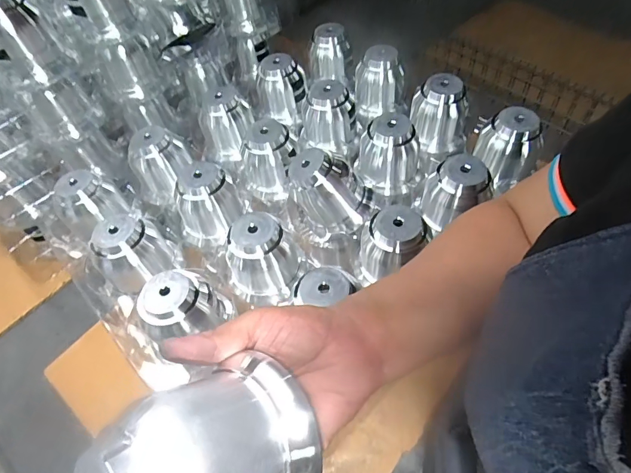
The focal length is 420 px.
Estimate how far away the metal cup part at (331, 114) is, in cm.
58.1
